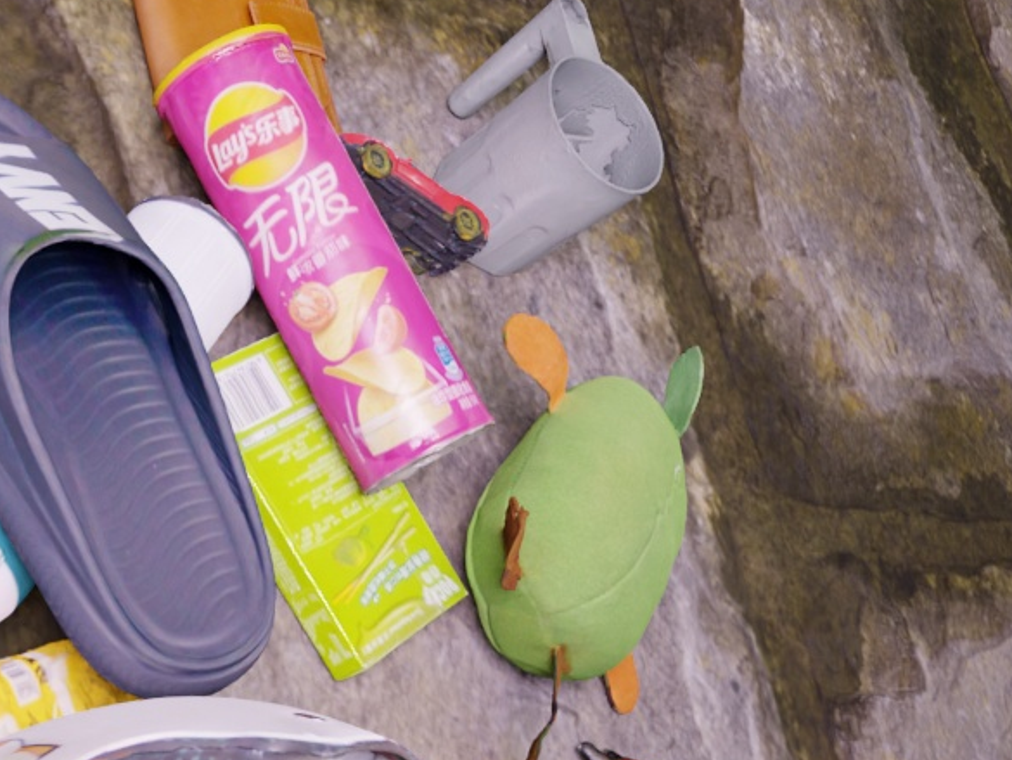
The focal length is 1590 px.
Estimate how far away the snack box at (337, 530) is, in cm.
74.6
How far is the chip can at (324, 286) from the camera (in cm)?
73.2
